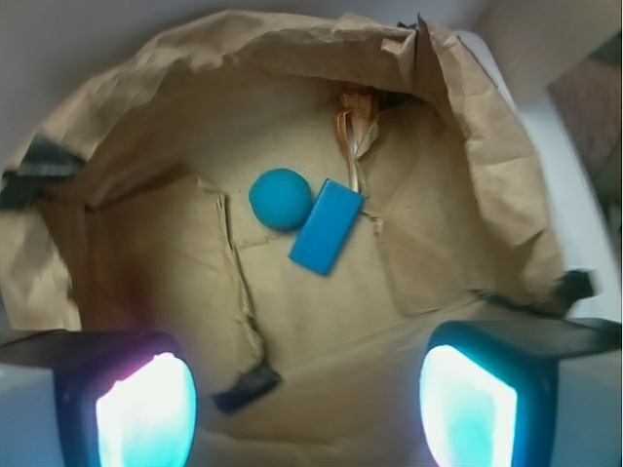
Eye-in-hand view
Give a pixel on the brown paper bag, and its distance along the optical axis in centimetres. (468, 147), 14.2 centimetres
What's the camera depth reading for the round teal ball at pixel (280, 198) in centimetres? 21.3
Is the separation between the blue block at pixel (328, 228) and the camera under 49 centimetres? Yes.
